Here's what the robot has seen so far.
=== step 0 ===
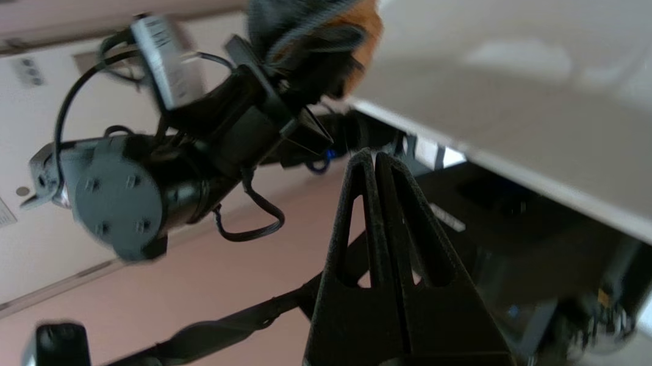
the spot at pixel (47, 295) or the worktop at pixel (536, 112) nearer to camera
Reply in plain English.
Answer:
It's the worktop at pixel (536, 112).
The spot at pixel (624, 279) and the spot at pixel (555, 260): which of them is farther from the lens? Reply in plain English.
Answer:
The spot at pixel (624, 279) is further away.
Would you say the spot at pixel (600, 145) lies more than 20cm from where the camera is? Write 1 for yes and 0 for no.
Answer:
1
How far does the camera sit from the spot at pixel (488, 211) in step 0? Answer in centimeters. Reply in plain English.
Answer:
Around 35.2cm.
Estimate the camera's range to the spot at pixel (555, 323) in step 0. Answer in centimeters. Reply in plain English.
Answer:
48.0cm.
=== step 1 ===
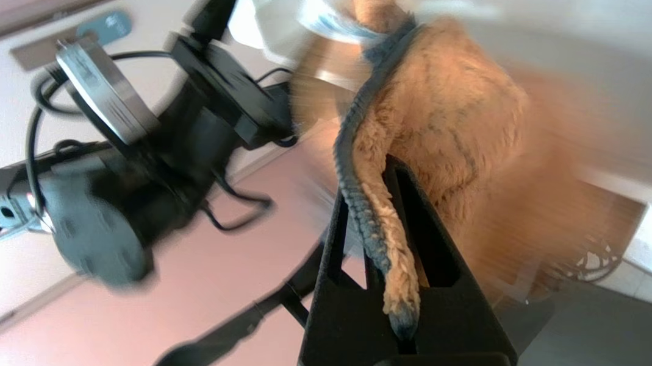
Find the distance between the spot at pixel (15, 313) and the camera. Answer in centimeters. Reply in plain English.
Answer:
Its depth is about 159.2cm.
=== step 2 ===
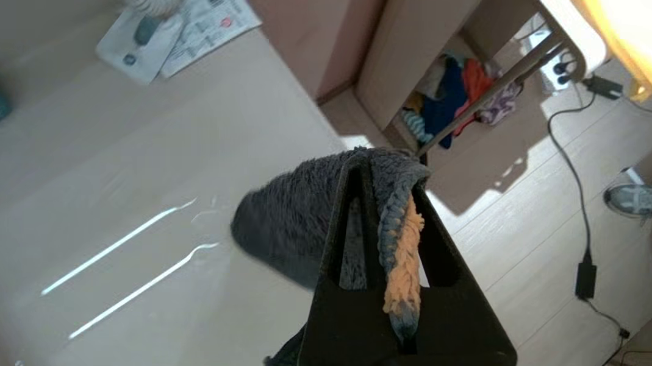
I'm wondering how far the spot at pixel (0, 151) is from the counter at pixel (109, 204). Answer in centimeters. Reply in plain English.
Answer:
12.8cm or so.
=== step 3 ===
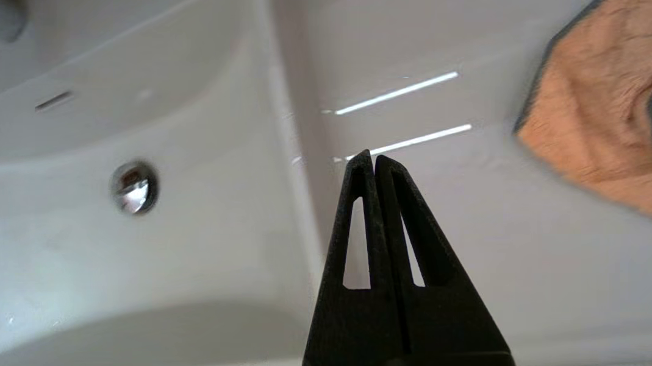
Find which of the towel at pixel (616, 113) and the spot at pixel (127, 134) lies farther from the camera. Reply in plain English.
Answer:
It would be the spot at pixel (127, 134).
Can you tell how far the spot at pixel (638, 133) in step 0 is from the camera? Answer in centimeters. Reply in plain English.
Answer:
About 30.8cm.
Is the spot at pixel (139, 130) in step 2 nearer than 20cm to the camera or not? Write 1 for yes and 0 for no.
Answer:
0
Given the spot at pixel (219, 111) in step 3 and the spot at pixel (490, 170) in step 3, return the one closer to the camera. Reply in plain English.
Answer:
Pretty sure it's the spot at pixel (490, 170) in step 3.
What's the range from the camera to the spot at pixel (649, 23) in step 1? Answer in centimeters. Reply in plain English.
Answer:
26.1cm, roughly.
